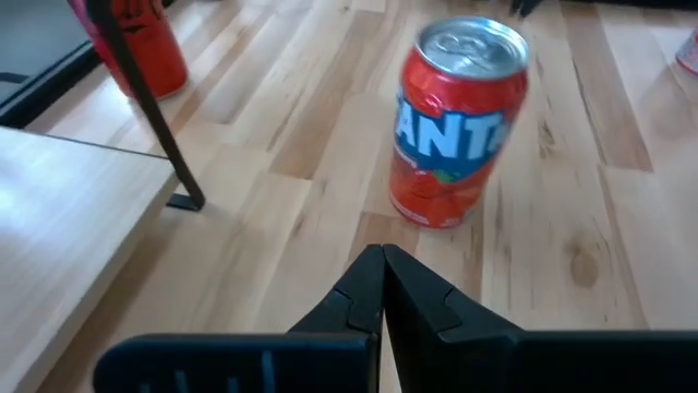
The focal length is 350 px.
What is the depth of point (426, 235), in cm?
24.9
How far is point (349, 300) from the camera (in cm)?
6.9
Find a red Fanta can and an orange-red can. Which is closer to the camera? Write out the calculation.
Red Fanta can: pixel (464, 81), depth ≈ 16.1 cm
Orange-red can: pixel (142, 18), depth ≈ 28.7 cm
Comparison: 16.1 < 28.7
Closer to the camera: red Fanta can
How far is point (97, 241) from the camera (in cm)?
19.6
